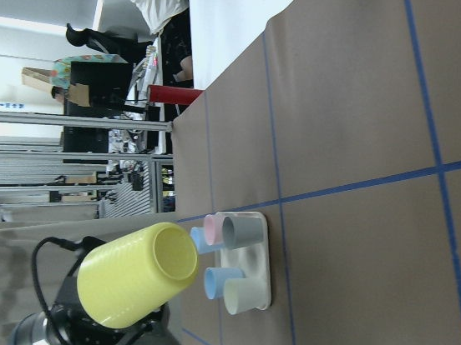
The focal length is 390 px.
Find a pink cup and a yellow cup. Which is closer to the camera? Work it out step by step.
Pink cup: at (212, 223), depth ≈ 94.9 cm
Yellow cup: at (130, 275), depth ≈ 39.5 cm
Comparison: 39.5 < 94.9
Closer: yellow cup
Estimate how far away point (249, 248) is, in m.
0.949
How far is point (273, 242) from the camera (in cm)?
85.0
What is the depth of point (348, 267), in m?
0.635
